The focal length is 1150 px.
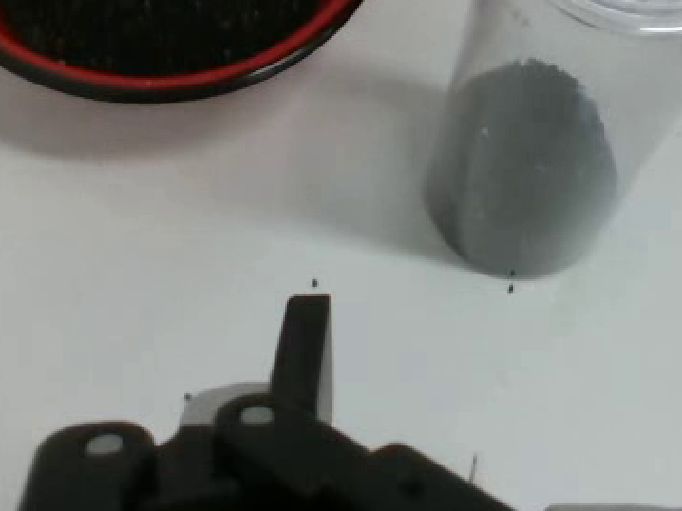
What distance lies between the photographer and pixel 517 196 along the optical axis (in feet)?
1.10

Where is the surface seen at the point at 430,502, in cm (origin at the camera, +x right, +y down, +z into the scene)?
(0.9, 2.4, 11.3)

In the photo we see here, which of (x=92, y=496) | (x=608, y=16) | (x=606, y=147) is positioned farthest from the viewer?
(x=606, y=147)

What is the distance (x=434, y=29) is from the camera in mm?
425

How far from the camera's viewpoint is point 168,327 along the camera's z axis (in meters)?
0.38

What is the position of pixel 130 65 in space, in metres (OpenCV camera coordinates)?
(-0.069, -0.063, 0.379)

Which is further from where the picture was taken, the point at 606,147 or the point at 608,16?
the point at 606,147

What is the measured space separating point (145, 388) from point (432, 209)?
0.11 m

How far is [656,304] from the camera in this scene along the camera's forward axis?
39.0cm

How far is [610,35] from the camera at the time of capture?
9.68 inches

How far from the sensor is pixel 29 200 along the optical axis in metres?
0.40

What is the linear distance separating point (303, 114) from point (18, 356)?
12.6 centimetres

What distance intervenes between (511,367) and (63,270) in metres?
0.15

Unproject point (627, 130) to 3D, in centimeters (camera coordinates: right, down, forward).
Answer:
(7.3, -3.2, 28.8)

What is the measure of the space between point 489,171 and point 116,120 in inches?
5.71

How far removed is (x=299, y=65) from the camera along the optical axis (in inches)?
16.45

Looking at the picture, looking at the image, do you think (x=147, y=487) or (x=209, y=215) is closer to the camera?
(x=147, y=487)

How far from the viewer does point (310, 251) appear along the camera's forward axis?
0.39 metres

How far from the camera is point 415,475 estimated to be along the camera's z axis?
0.389ft

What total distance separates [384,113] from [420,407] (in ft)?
0.35

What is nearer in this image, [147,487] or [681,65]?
[147,487]

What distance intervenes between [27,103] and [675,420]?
0.25 m

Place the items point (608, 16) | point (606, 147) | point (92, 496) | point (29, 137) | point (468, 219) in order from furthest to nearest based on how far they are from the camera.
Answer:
point (29, 137), point (468, 219), point (606, 147), point (608, 16), point (92, 496)
